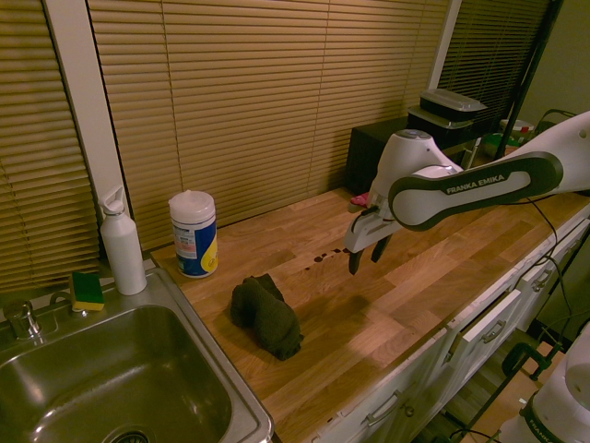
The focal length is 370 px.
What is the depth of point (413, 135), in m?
0.699
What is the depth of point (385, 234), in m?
0.843
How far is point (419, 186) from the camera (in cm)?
60.9
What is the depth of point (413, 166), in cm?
70.1
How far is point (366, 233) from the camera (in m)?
0.773
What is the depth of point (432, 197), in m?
0.599
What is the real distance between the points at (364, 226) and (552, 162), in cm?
33.8
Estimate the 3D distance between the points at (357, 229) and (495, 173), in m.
0.290
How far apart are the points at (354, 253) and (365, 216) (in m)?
0.119
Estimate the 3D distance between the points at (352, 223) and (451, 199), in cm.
22.6
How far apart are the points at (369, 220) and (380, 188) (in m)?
0.068
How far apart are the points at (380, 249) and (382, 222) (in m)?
0.134
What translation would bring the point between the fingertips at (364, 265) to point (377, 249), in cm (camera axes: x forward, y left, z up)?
0.6, -3.3, 3.8
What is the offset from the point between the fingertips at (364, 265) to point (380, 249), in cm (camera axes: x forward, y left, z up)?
-0.1, -3.9, 3.9
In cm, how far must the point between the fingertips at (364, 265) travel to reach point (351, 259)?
6.7
